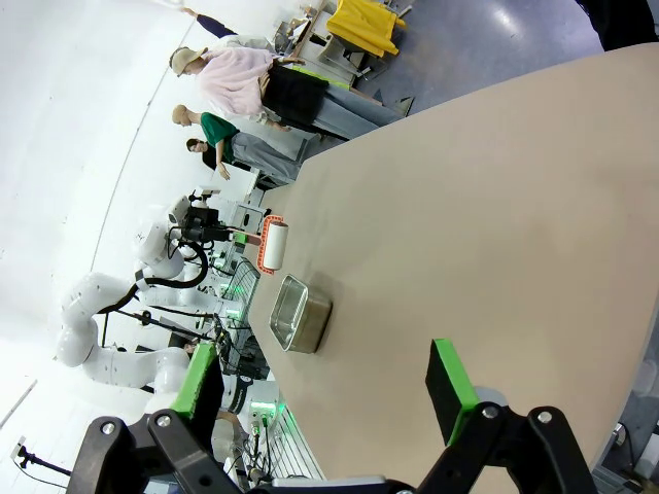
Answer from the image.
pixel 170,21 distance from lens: 4.27 meters.
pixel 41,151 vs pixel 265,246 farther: Pixel 41,151.
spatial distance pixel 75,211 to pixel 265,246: 4.63 meters.
